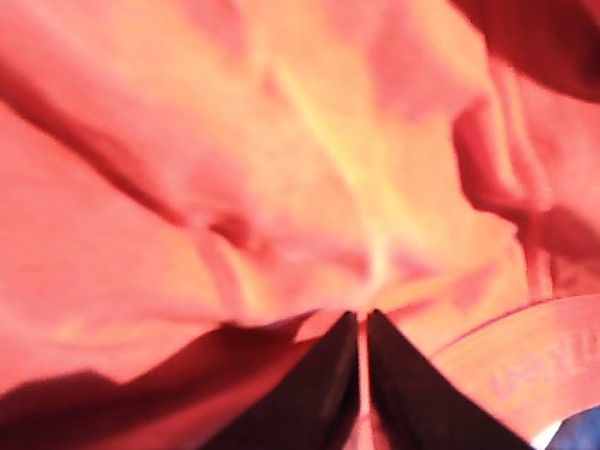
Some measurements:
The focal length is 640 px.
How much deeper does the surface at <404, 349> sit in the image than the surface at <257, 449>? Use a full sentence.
Taking the surface at <257, 449> as the reference, the surface at <404, 349> is farther away by 2.8 centimetres.
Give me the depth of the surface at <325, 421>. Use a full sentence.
From where the picture was taken, the surface at <325, 421> is about 8.9 centimetres away.
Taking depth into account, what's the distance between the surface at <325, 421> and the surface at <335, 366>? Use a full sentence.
The Euclidean distance from the surface at <325, 421> to the surface at <335, 366> measures 1.6 centimetres.
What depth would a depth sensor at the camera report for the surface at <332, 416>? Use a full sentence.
The surface at <332, 416> lies at roughly 9.3 centimetres from the camera.
